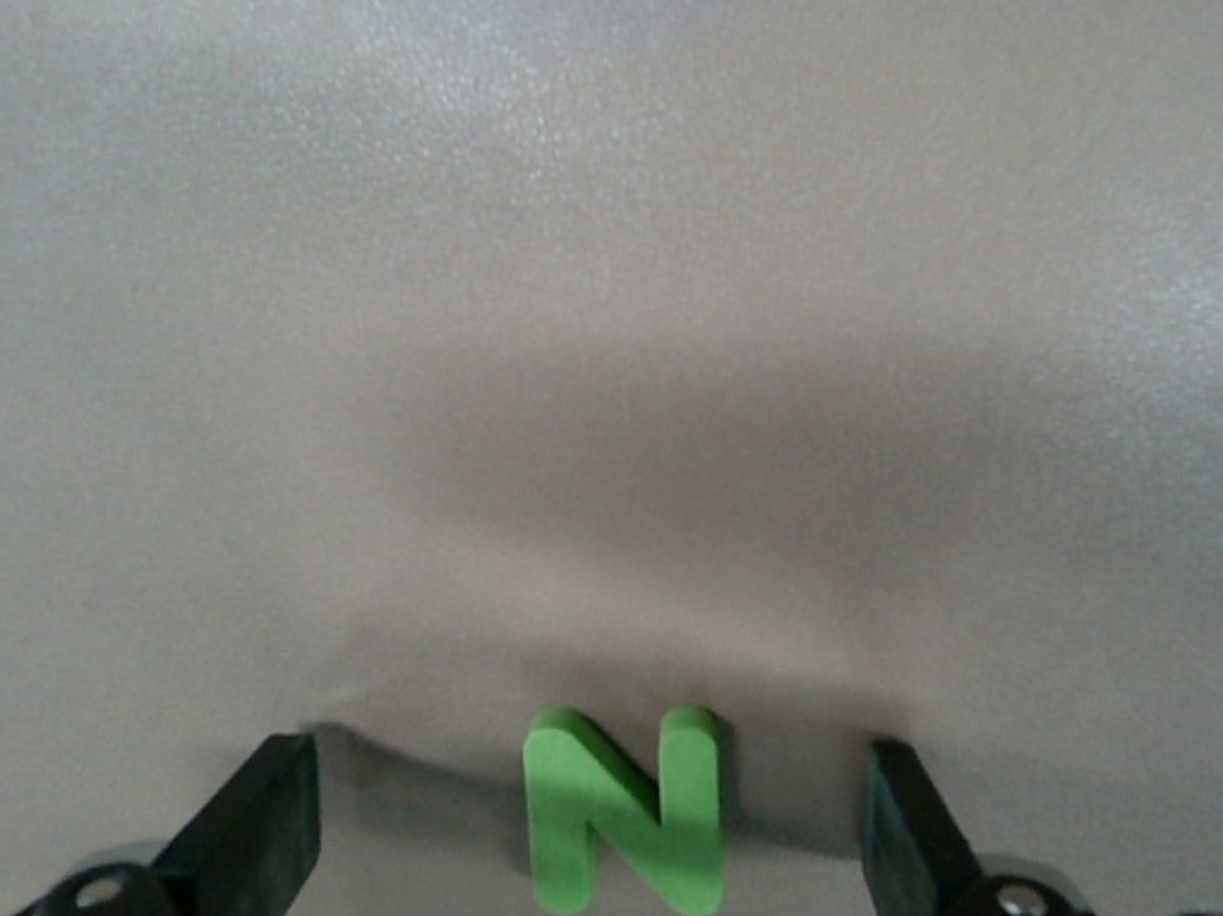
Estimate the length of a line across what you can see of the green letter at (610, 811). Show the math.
Actual size ≈ 2.9 cm
Opposite edges: (528, 811), (718, 811)
Apparent size = 718 - 528 = 190 px
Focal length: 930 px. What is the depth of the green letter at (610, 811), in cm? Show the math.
Depth = focal length · actual size / apparent size = 930 · 2.9 / 190 = 14.2 cm
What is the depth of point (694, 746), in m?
0.14
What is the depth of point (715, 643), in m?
0.14
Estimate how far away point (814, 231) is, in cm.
13.1
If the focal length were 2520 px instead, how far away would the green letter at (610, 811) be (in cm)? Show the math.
Depth = focal length · actual size / apparent size = 2520 · 2.9 / 190 = 38.5 cm
